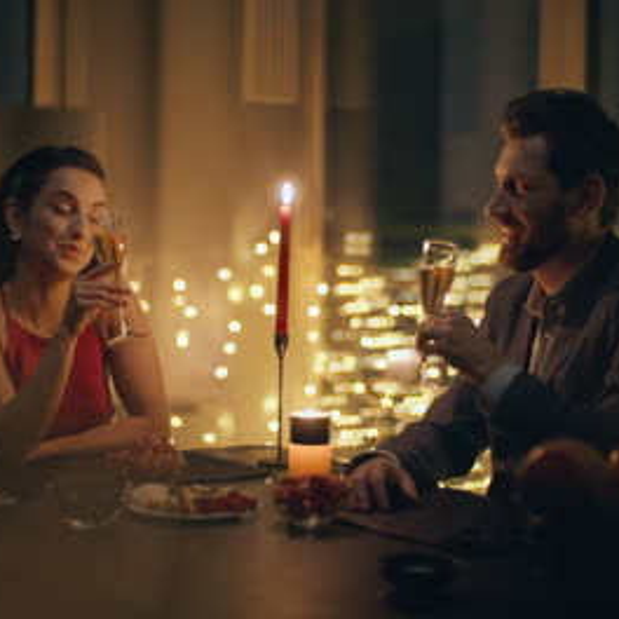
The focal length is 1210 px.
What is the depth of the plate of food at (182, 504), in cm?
161.4
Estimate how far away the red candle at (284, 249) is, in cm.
196.4
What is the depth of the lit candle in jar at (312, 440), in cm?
184.4
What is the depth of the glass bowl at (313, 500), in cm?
155.4
